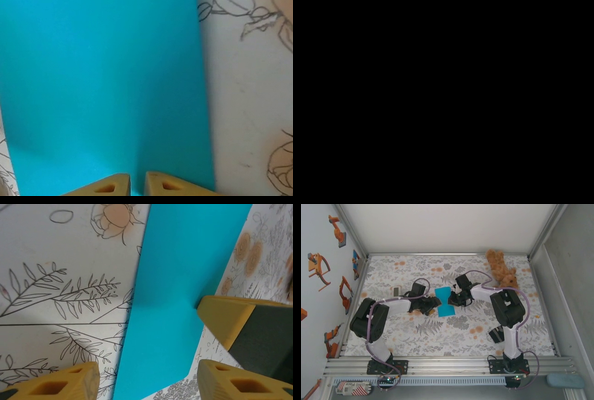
To be level with the paper at column 85, row 36, the gripper must still advance 0.7 inches.
The sideways and vertical offset from the gripper's axis to the paper at column 85, row 36 is 0.6 inches left and 1.7 inches up.
